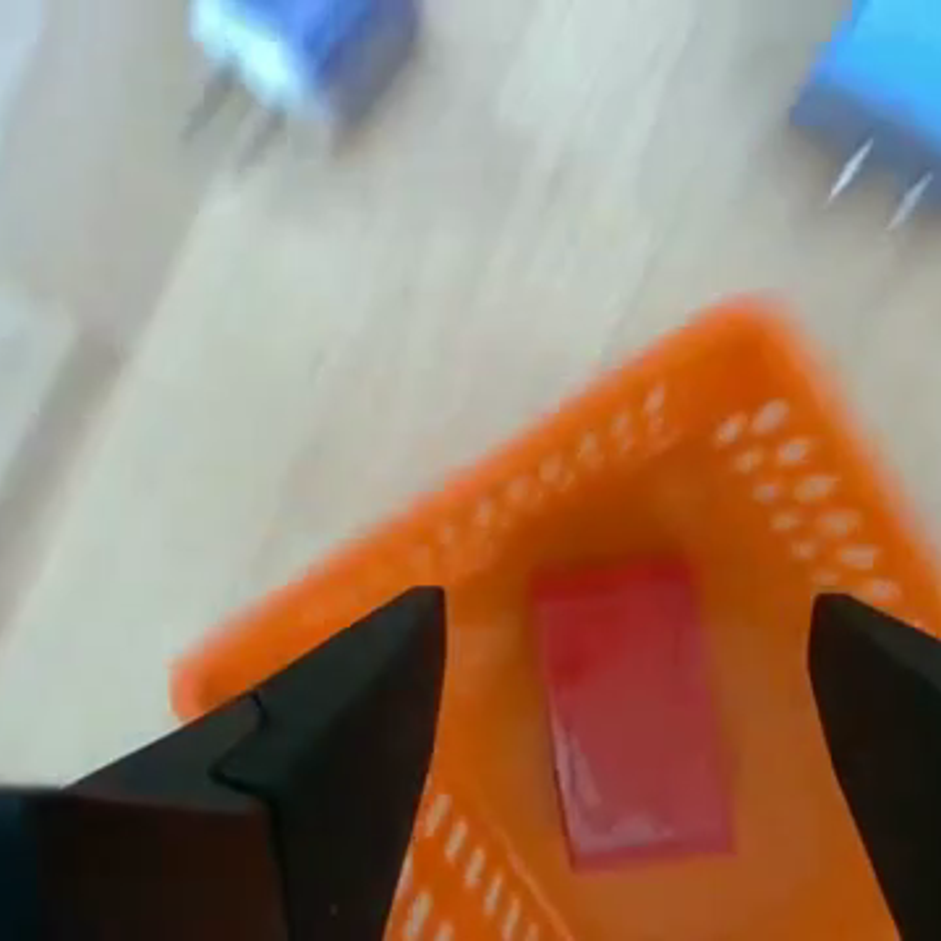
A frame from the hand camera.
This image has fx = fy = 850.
If the dark blue plug were pushed a little toward the right edge of the frame, would it get farther from the centre? -> no
Which way, rightward or leftward in the camera's view, must the red flat block at (623, 707) be slid to knock into the dark blue plug? -> leftward
If this photo were mirrored left to right, would the red flat block at (623, 707) end up on the left half? -> yes
If the items were listed from top to bottom as they appear in the image, would the red flat block at (623, 707) come after the dark blue plug? -> yes
